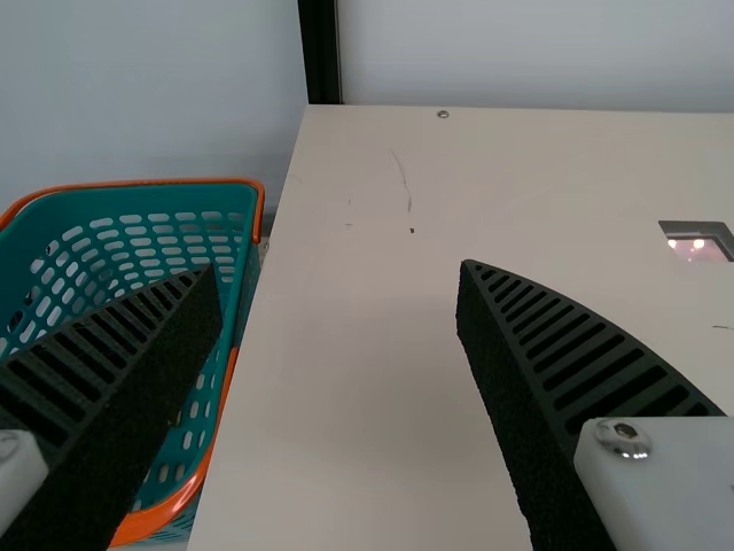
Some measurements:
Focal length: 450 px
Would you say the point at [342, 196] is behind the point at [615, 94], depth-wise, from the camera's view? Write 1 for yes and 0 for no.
0
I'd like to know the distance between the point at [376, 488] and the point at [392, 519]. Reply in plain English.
I'd say 0.8 inches.
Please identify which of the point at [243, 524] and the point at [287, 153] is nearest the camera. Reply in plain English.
It's the point at [243, 524].
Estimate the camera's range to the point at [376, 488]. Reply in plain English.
Roughly 10.6 inches.
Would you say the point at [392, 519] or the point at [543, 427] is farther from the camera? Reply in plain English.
Looks like the point at [392, 519].
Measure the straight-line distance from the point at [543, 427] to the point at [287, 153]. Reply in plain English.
Somewhere around 25.5 inches.
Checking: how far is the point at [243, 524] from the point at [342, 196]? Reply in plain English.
Around 11.5 inches.
